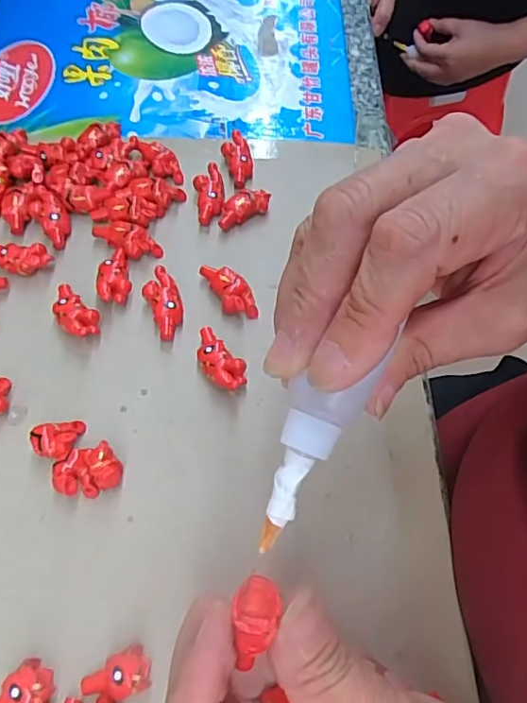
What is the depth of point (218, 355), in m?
0.282
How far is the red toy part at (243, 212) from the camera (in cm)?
34.8
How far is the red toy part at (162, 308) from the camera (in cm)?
30.5
